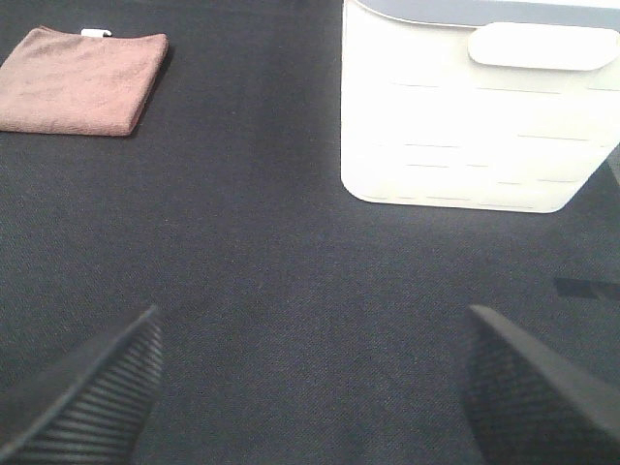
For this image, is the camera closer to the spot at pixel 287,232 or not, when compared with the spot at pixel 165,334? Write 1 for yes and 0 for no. 0
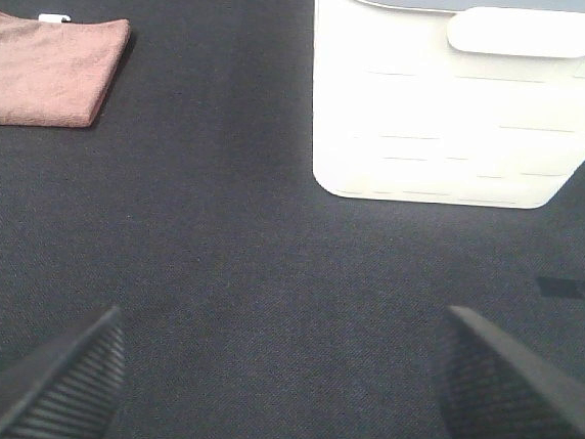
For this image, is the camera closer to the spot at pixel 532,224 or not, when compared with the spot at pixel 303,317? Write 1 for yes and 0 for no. 0
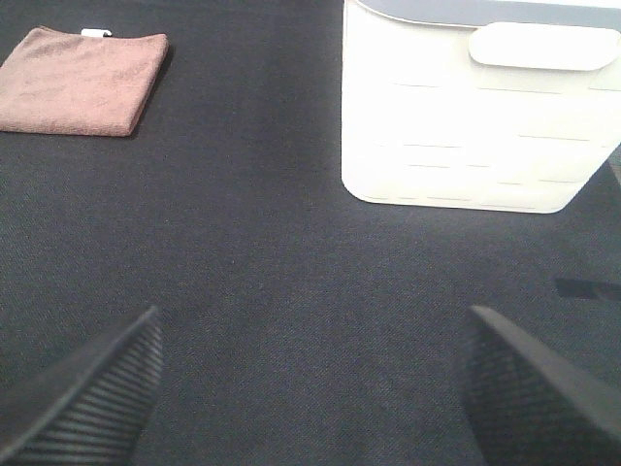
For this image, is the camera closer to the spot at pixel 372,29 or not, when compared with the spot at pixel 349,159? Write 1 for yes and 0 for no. 1
